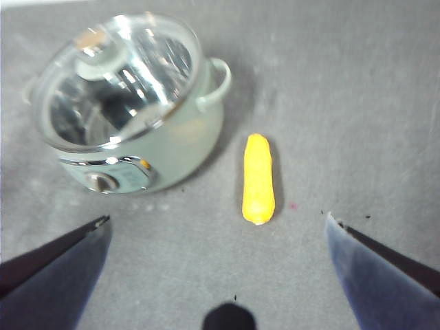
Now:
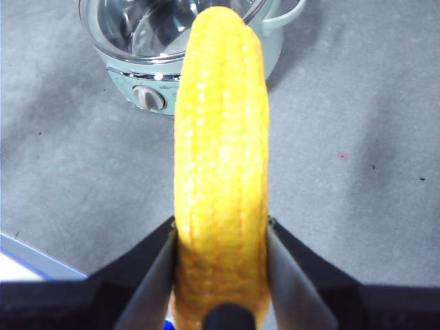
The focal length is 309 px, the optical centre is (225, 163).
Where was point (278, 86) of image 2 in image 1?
[227, 150]
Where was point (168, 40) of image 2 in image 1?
[121, 124]
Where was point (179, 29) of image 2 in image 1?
[131, 113]
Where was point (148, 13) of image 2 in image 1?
[98, 105]
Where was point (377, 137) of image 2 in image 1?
[320, 183]
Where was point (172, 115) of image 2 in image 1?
[128, 193]
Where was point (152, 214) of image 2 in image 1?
[117, 295]
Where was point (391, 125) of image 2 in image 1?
[331, 171]
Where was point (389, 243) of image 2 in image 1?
hidden
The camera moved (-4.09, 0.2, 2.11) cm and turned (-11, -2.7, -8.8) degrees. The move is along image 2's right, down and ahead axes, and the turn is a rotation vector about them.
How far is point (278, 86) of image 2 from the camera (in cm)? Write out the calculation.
In image 1: (227, 150)
Lens distortion: small
Without the rotation = (227, 150) rotated by (11, 2.7, 8.8) degrees = (248, 91)
Parallax in x = 248 - 278 = -30 px
Pixels from centre = 248 - 225 = 23 px
Depth = (focal length * move right - pixels from centre * move ahead) / parallax = (309 * (-4.09) - 23 * 2.11) / (-30) = (-1263.81 - 48.53) / (-30) = -1312.34 / (-30) = 43.7 cm
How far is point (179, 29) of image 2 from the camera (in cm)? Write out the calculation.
In image 1: (131, 113)
Lens distortion: small
Without the rotation = (131, 113) rotated by (11, 2.7, 8.8) degrees = (156, 37)
Parallax in x = 156 - 179 = -23 px
Pixels from centre = 156 - 225 = -69 px
Depth = (focal length * move right - pixels from centre * move ahead) / parallax = (309 * (-4.09) - (-69) * 2.11) / (-23) = (-1263.81 - (-145.59)) / (-23) = -1118.22 / (-23) = 48.6 cm
